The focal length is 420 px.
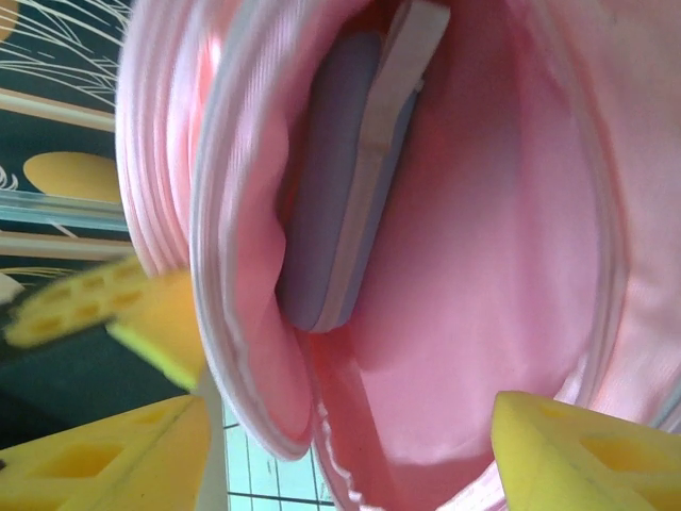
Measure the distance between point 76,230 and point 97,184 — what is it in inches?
4.22

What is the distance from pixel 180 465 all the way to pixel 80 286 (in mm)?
93

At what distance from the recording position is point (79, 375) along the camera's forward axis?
0.121 metres

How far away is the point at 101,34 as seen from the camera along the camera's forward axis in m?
0.495

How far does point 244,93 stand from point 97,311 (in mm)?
81

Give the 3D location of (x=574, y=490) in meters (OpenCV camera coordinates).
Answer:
(0.034, 0.034, 0.061)

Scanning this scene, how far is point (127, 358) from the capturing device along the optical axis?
0.124 metres

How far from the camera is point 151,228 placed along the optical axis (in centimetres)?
14.1

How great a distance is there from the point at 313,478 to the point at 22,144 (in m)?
0.645

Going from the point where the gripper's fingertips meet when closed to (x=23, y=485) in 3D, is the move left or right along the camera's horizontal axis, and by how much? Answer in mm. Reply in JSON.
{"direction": "left", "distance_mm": 46}

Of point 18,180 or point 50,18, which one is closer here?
point 50,18

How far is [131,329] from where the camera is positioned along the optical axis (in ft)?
0.399

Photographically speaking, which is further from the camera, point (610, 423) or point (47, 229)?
point (47, 229)

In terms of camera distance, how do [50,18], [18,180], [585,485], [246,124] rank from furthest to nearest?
[18,180] → [50,18] → [246,124] → [585,485]

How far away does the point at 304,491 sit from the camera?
47.4cm

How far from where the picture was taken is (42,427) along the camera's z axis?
0.122 meters

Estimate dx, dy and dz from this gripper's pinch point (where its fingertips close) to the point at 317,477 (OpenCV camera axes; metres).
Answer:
(-0.026, 0.201, 0.359)

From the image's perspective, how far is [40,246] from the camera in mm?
755

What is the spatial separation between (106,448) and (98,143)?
2.358ft

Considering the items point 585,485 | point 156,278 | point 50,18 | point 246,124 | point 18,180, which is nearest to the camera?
point 585,485

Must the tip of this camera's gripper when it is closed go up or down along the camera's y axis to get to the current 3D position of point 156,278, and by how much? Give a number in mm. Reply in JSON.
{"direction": "up", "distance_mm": 28}

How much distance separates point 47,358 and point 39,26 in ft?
1.755

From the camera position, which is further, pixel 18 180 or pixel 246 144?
pixel 18 180

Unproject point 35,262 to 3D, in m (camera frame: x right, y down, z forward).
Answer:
(-0.543, 0.004, 0.742)

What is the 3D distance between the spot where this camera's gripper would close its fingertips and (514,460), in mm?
34

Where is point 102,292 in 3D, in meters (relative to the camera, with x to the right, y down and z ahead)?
(-0.079, 0.011, 0.139)

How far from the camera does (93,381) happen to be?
0.123 m
